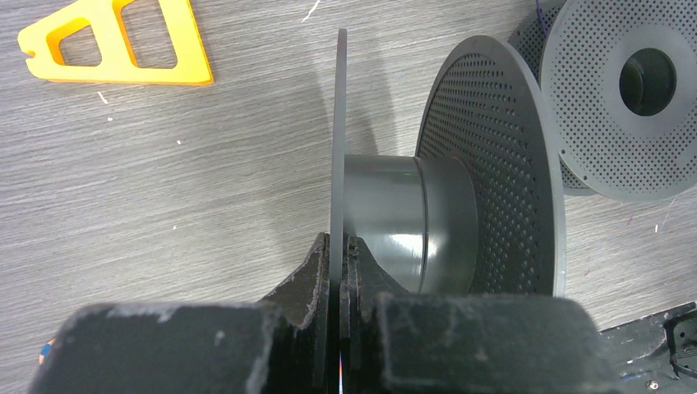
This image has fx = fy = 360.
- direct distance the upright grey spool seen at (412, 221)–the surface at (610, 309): 35.6 cm
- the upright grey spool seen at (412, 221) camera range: 15.9 cm
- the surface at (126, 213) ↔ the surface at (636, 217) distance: 50.1 cm
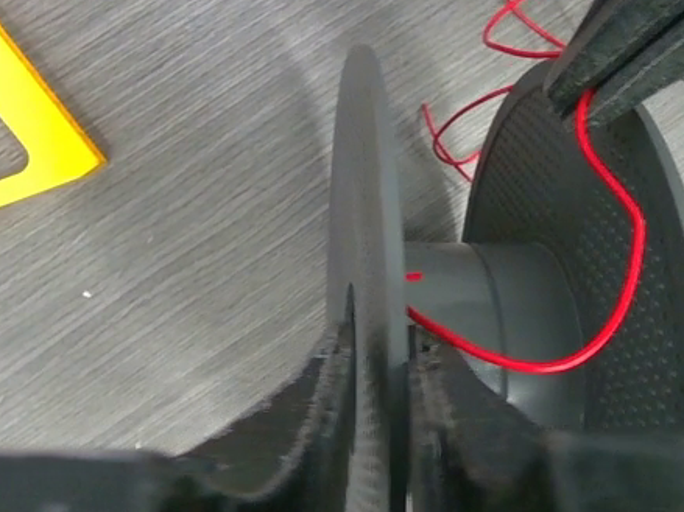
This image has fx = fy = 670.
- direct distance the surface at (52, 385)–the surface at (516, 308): 22.1 cm
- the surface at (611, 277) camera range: 16.5 cm
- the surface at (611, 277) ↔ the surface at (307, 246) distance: 16.9 cm
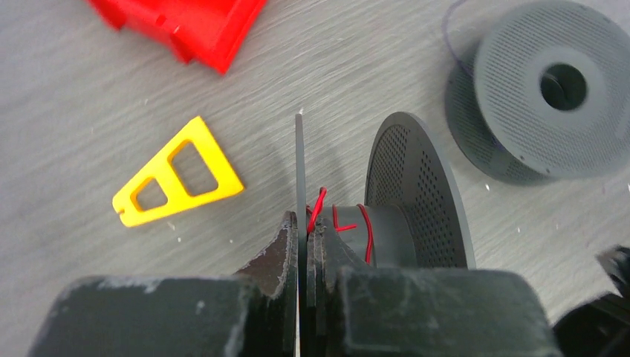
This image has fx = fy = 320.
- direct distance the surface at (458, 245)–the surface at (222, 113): 30.6 cm
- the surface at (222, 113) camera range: 37.0 cm
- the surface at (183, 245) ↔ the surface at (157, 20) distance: 22.5 cm
